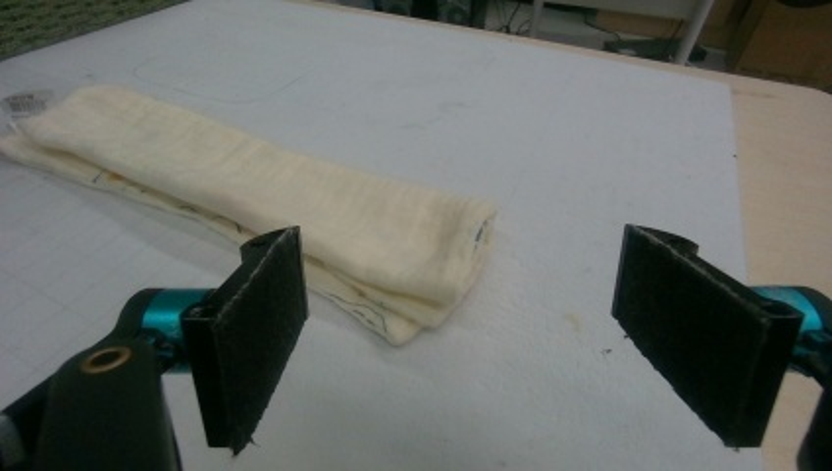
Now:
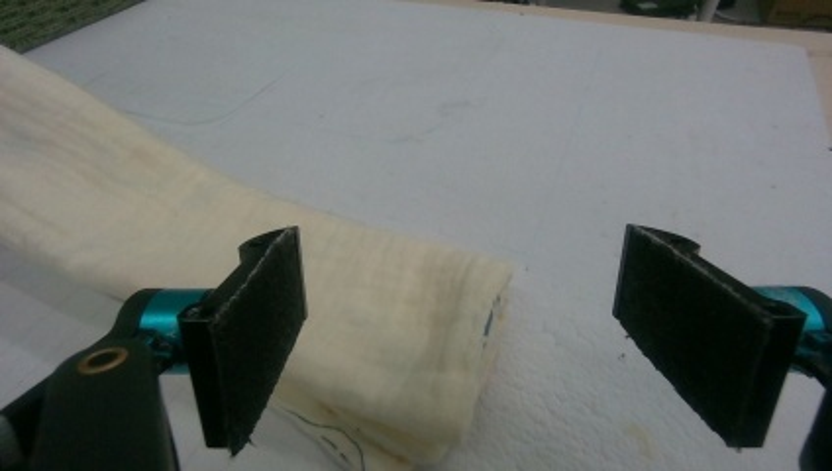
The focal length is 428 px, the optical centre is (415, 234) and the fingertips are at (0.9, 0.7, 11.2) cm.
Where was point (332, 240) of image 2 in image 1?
[365, 184]
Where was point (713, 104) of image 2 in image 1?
[654, 119]
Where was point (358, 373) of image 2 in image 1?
[384, 263]
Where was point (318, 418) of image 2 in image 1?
[351, 298]
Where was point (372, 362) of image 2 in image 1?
[394, 260]
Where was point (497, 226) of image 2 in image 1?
[485, 190]
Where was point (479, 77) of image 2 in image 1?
[473, 86]
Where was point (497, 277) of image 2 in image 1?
[486, 209]
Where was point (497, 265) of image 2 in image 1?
[486, 204]
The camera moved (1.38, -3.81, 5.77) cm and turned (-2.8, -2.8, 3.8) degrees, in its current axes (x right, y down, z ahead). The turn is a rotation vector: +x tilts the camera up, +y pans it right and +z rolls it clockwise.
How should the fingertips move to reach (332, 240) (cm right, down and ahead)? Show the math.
Match in image 1: (365, 184)
Lens distortion: small
Without the rotation = (365, 184) rotated by (2.8, 2.8, -3.8) degrees = (382, 166)
Shift in y = 166 − 240 = -74 px
Pixels from centre = 166 − 234 = -68 px
Depth = (focal length × move down − pixels from centre × move ahead) / shift = (428 × (-3.81) − (-68) × 5.77) / (-74) = (-1630.68 − (-392.36)) / (-74) = -1238.32 / (-74) = 16.7 cm
Right of the camera = (x − centre x) × depth / focal length = (332 − 415) × 16.7 / 428 = -3.2 cm
Down from the camera = (y − centre y) × depth / focal length = (240 − 234) × 16.7 / 428 = 0.2 cm
From the fingertips = (right, down, depth) − fingertips = (-3.2, 0.2, 16.7) − (0.9, 0.7, 11.2) = (-4.1, -0.5, 5.5) cm
Between the fingers? no
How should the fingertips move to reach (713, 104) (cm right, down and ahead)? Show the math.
Match in image 1: (654, 119)
Lens distortion: small
Without the rotation = (654, 119) rotated by (2.8, 2.8, -3.8) degrees = (677, 75)
Shift in x = 677 − 713 = -36 px
Pixels from centre = 677 − 415 = 262 px
Depth = (focal length × move right − pixels from centre × move ahead) / shift = (428 × 1.38 − 262 × 5.77) / (-36) = (590.64 − 1511.74) / (-36) = -921.1 / (-36) = 25.6 cm
Right of the camera ≈ 18.0 cm
Down from the camera ≈ -7.8 cm
From the fingertips = (right, down, depth) − fingertips = (18.0, -7.8, 25.6) − (0.9, 0.7, 11.2) = (17.1, -8.5, 14.4) cm
Between the fingers? no
